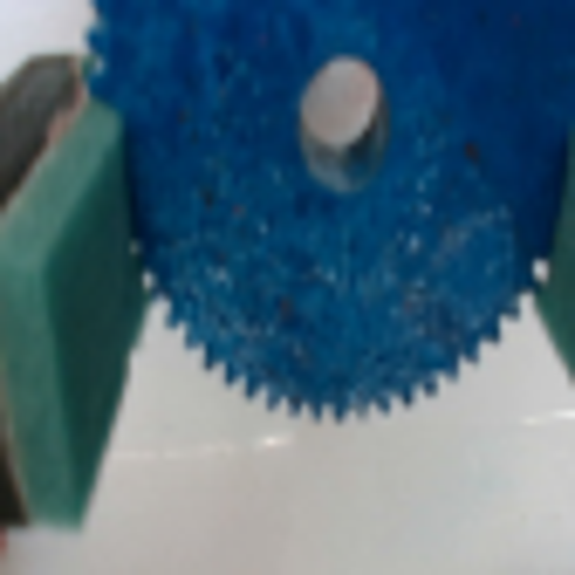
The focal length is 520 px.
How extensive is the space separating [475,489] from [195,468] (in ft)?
0.590

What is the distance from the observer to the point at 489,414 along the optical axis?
304 mm

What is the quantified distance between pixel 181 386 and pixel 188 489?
0.239 ft

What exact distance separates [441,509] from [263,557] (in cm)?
12.2

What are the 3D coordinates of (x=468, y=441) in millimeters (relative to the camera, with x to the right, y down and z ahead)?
(111, 96, 307)

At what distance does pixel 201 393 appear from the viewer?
298mm

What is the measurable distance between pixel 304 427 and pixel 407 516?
0.093m

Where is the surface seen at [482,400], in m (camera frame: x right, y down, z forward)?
(0.118, 0.069, 0.303)

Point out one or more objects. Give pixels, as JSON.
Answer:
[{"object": "blue gear", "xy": [325, 222]}]

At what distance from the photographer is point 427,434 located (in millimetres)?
306

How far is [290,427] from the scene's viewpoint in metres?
0.307

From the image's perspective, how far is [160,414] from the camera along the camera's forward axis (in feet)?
0.989

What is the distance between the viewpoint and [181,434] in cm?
30.6

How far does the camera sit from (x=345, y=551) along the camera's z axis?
1.047ft

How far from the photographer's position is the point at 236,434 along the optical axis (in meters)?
0.306
